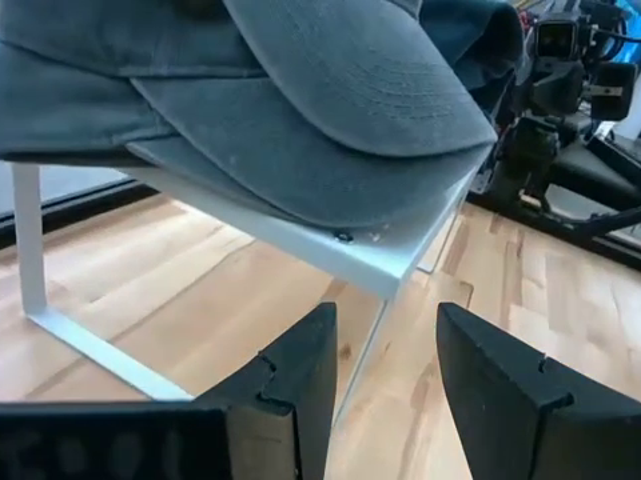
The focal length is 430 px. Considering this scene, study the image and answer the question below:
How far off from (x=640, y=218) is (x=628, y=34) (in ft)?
0.98

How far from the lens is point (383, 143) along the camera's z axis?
173mm

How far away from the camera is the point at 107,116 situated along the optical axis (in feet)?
0.61

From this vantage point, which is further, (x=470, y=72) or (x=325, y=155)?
(x=470, y=72)

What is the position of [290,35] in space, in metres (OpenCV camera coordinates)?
(-0.012, -0.081, 0.172)

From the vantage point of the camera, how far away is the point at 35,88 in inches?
7.15

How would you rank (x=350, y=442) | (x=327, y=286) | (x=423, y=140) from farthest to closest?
(x=327, y=286), (x=350, y=442), (x=423, y=140)

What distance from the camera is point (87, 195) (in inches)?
16.73

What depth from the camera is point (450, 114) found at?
18.6 centimetres

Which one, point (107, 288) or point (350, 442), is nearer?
point (350, 442)

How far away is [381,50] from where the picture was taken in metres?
0.18

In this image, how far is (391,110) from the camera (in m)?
0.17

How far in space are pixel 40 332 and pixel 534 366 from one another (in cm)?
32.7

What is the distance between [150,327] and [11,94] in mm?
193

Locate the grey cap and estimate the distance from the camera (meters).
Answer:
(279, 107), 0.180 meters

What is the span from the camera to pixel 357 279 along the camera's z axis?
0.18 meters

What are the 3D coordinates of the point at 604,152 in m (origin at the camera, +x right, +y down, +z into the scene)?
(0.662, -0.204, 0.961)

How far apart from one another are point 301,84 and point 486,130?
3.56 inches
